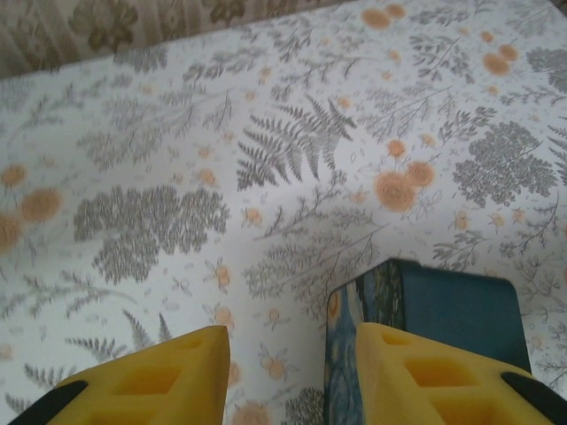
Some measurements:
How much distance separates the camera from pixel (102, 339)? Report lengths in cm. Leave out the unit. 26.3
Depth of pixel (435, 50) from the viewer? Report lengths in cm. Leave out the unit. 46.9
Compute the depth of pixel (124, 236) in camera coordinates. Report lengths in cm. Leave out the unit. 29.6
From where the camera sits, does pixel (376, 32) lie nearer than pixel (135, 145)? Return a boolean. false
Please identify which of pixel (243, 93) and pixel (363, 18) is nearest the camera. pixel (243, 93)
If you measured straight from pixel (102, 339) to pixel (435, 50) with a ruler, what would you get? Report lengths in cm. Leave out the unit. 51.4
